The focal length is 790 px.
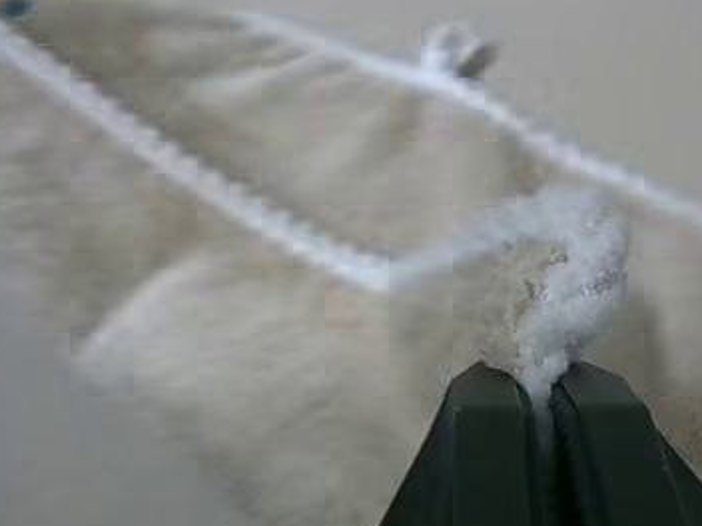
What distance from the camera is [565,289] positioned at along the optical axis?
85mm

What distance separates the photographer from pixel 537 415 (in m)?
0.079

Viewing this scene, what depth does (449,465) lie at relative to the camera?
2.69 inches

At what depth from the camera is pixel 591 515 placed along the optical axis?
64 mm

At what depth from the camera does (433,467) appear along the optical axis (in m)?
0.071

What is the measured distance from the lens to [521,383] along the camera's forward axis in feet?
0.267

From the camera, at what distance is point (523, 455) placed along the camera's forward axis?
0.226 ft

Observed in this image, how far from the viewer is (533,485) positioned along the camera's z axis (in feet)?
0.216

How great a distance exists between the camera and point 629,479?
66mm
